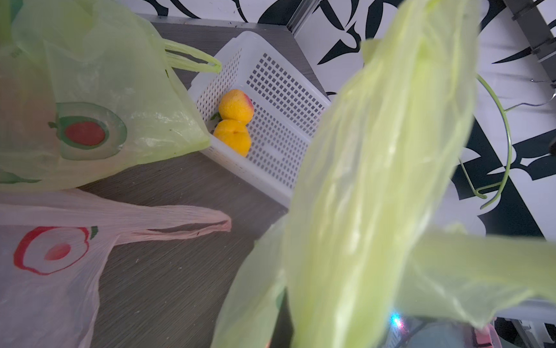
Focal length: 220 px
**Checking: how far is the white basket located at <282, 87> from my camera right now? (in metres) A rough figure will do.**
0.49 m

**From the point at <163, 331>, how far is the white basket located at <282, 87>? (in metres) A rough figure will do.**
0.45 m

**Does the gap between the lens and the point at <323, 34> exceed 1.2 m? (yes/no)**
no

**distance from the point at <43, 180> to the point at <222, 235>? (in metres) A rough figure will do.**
0.22 m

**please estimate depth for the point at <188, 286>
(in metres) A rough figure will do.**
0.32 m

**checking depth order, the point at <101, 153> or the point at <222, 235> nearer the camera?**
the point at <101, 153>

